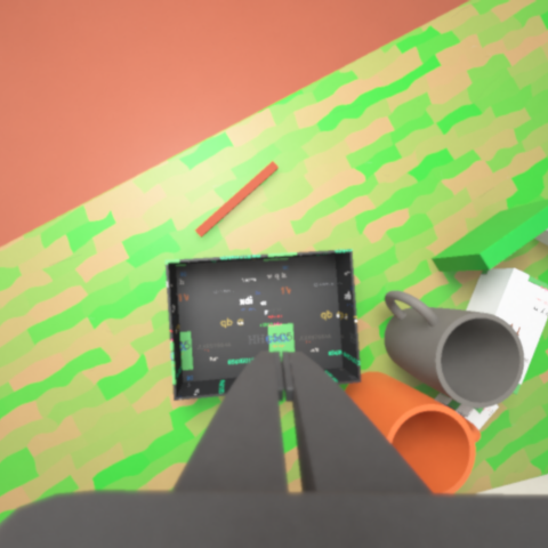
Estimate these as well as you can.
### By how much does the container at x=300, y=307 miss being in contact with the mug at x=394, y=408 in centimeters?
1.4

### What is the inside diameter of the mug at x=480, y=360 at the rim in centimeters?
7.4

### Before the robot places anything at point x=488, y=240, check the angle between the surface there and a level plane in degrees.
89

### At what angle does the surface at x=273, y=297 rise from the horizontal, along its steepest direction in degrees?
0

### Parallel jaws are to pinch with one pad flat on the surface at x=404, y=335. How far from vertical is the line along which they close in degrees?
87

